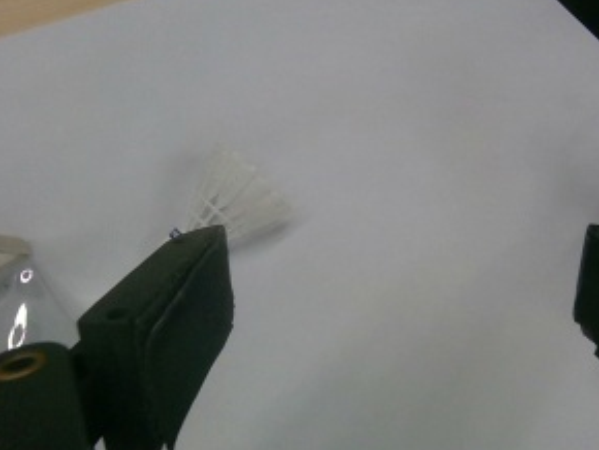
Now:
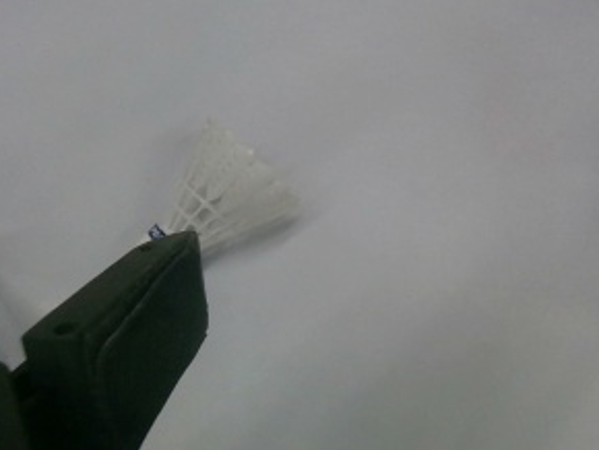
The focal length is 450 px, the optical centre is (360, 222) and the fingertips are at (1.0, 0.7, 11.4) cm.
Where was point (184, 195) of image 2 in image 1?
[199, 203]
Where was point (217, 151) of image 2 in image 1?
[226, 168]
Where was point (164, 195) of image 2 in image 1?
[179, 204]
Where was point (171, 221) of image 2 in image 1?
[188, 225]
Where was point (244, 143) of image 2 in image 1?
[247, 161]
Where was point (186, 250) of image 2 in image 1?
[217, 243]
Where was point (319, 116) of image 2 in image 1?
[304, 135]
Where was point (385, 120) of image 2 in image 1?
[359, 138]
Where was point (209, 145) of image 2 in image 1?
[219, 164]
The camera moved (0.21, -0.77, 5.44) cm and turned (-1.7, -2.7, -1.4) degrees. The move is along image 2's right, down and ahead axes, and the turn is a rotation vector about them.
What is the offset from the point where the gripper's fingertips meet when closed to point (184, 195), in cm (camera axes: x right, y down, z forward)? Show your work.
In image 1: (199, 203)
Lens distortion: small
Corrected for the turn = (199, 203) rotated by (1.7, 2.7, 1.4) degrees = (223, 186)
Disparity in x = 223 - 184 = 39 px
Pixels from centre = 223 - 360 = -137 px
Depth = (focal length * move right - pixels from centre * move ahead) / disparity = (450 * 0.21 - (-137) * 5.44) / 39 = (94.5 - (-745.28)) / 39 = 839.78 / 39 = 21.5 cm
Right of the camera = (x - centre x) * depth / focal length = (184 - 360) * 21.5 / 450 = -8.4 cm
Down from the camera = (y - centre y) * depth / focal length = (195 - 222) * 21.5 / 450 = -1.3 cm
Offset = (right, down, depth) - fingertips = (-8.4, -1.3, 21.5) - (1.0, 0.7, 11.4) = (-9.4, -2.0, 10.1) cm
Between the fingers? no
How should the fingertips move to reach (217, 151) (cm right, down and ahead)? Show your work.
In image 1: (226, 168)
Lens distortion: small
Corrected for the turn = (226, 168) rotated by (1.7, 2.7, 1.4) degrees = (250, 152)
Disparity in x = 250 - 217 = 33 px
Pixels from centre = 250 - 360 = -110 px
Depth = (focal length * move right - pixels from centre * move ahead) / disparity = (450 * 0.21 - (-110) * 5.44) / 33 = (94.5 - (-598.4)) / 33 = 692.9 / 33 = 21.0 cm
Right of the camera = (x - centre x) * depth / focal length = (217 - 360) * 21.0 / 450 = -6.7 cm
Down from the camera = (y - centre y) * depth / focal length = (151 - 222) * 21.0 / 450 = -3.3 cm
Offset = (right, down, depth) - fingertips = (-6.7, -3.3, 21.0) - (1.0, 0.7, 11.4) = (-7.7, -4.0, 9.6) cm
Between the fingers? no
